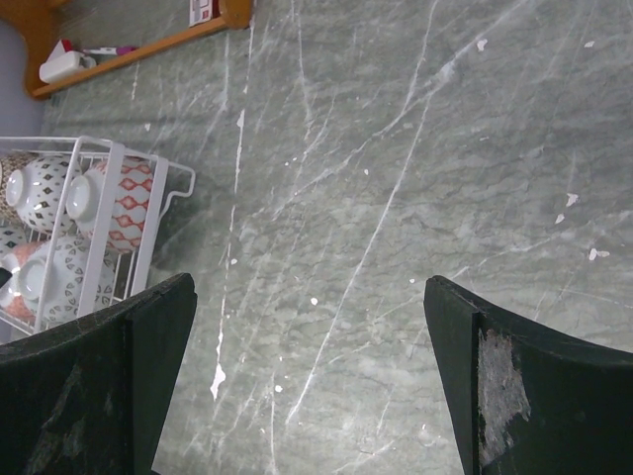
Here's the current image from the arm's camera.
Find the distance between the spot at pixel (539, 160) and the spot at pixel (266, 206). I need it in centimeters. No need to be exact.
26 cm.
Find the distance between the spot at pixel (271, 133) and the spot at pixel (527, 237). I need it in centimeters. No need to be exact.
27 cm.
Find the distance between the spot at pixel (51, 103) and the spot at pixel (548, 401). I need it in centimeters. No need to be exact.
87 cm.
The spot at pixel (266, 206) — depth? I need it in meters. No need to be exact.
0.42 m.
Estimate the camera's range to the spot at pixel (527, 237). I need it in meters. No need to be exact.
0.29 m.
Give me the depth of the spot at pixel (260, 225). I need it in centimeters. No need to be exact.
42 cm.
